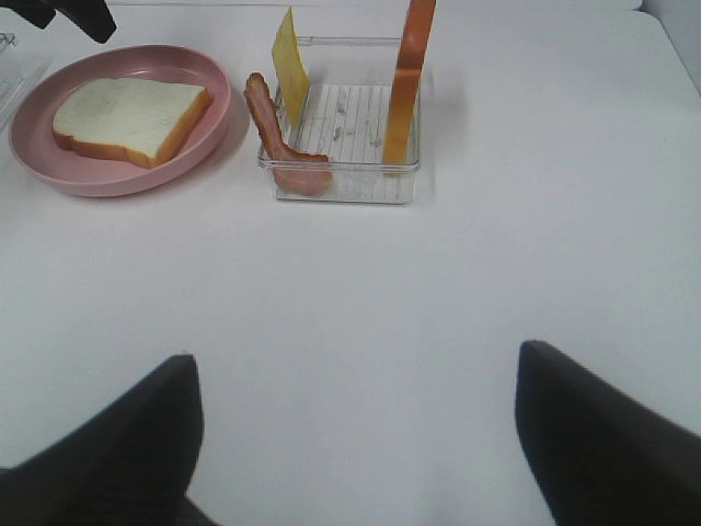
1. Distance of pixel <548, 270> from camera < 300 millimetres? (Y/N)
N
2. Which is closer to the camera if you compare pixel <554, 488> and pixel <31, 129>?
pixel <554, 488>
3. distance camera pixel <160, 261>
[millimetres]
441
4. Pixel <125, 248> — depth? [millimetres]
451
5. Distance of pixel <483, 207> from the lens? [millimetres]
467
